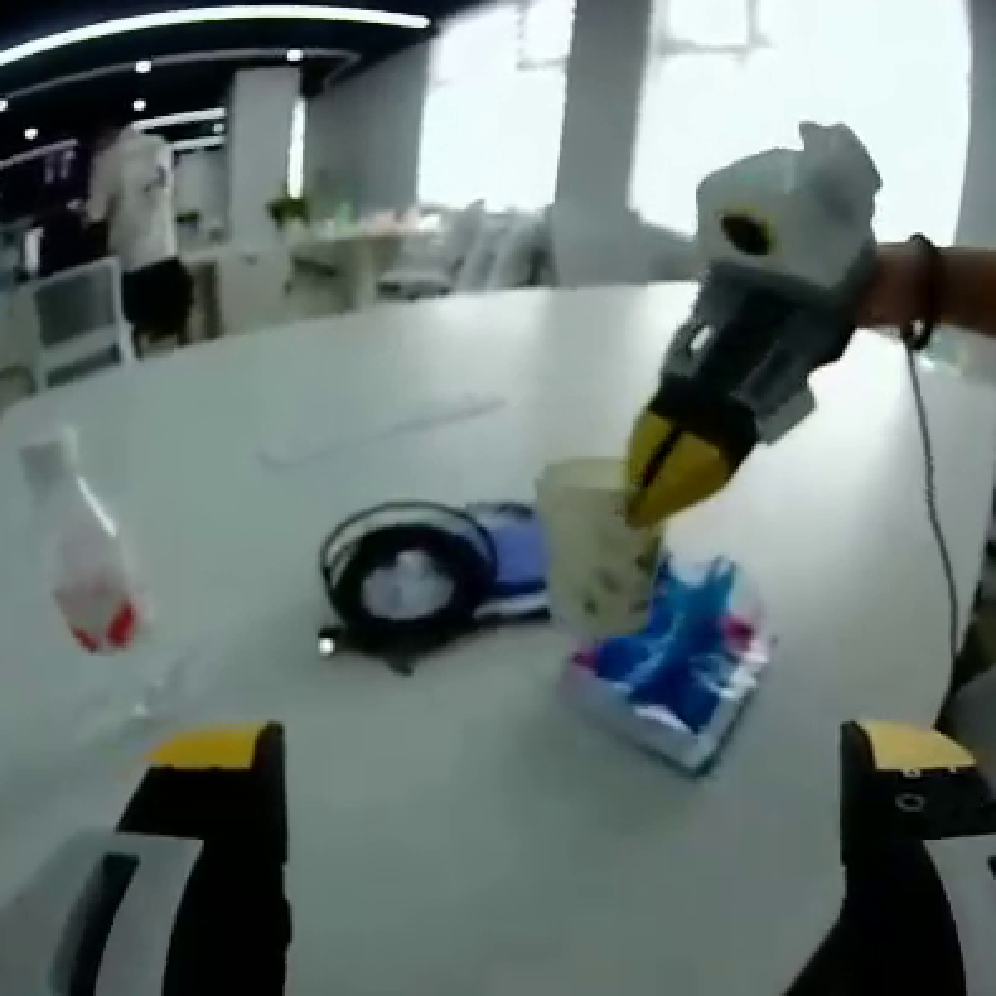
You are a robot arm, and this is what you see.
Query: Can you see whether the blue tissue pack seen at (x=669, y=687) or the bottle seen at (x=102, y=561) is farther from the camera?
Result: blue tissue pack
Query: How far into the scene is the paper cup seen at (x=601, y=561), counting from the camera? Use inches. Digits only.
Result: 9.7
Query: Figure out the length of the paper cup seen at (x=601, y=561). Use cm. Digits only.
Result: 9.4
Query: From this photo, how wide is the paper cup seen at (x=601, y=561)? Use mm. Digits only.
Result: 54
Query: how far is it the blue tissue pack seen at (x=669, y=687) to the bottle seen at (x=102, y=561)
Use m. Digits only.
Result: 0.304
